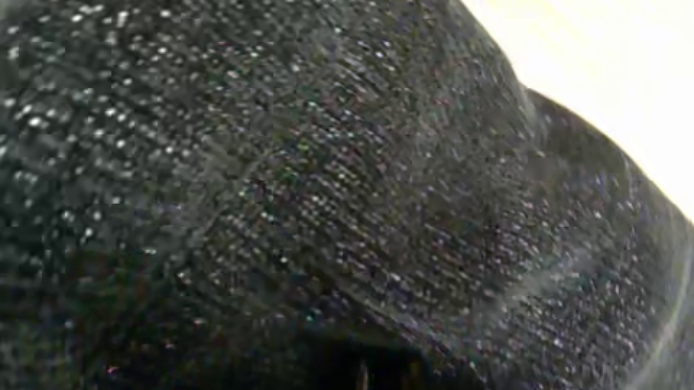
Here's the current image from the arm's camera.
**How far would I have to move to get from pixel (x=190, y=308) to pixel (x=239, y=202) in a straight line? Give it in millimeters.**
Around 21 mm, point to point.

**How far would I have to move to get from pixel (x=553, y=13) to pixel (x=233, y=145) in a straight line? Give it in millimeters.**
Around 122 mm, point to point.

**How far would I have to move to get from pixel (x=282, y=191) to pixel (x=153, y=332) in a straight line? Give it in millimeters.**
Around 34 mm, point to point.

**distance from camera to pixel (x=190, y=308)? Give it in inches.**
Looks like 3.4 in.

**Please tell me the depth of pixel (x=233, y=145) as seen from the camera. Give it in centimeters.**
I'd estimate 9.2 cm.

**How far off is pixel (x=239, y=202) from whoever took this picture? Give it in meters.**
Maybe 0.091 m.

